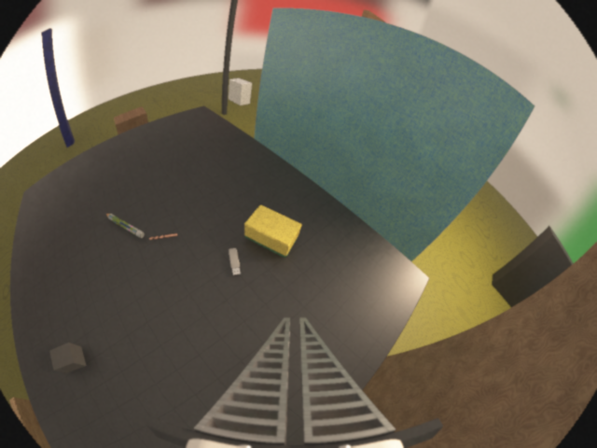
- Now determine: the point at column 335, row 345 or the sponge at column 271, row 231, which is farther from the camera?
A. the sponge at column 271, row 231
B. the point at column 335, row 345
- A
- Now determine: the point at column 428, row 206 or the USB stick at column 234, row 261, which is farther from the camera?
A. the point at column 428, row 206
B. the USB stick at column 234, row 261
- A
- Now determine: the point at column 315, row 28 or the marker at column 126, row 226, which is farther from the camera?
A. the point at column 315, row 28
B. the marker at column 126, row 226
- A
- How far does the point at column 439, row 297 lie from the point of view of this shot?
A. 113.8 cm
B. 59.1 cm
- A
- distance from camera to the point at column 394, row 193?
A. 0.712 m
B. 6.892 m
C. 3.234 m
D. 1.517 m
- A
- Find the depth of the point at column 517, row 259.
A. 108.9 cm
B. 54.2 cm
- A
